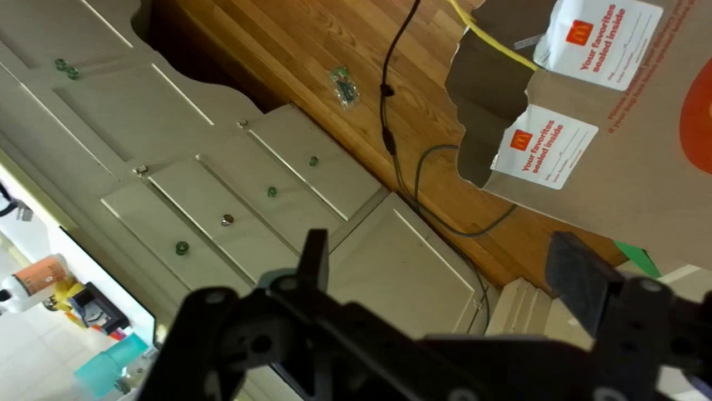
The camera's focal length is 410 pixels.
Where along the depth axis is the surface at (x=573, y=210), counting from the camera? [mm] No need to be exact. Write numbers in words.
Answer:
Three hundred sixty millimetres.
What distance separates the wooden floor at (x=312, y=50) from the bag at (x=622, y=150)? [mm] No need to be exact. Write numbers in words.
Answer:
One thousand two hundred eighty-eight millimetres.
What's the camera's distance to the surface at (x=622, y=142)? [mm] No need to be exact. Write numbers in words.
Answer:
Three hundred thirty-five millimetres.
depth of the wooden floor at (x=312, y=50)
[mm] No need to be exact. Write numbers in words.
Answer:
One thousand four hundred sixty millimetres.
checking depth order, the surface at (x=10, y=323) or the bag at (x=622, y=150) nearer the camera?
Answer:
The bag at (x=622, y=150).
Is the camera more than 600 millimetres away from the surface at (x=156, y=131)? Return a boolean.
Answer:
True
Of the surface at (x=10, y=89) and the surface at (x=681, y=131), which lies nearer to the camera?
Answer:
The surface at (x=681, y=131).
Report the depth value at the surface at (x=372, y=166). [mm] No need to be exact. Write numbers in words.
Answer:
One thousand five hundred sixty-three millimetres.
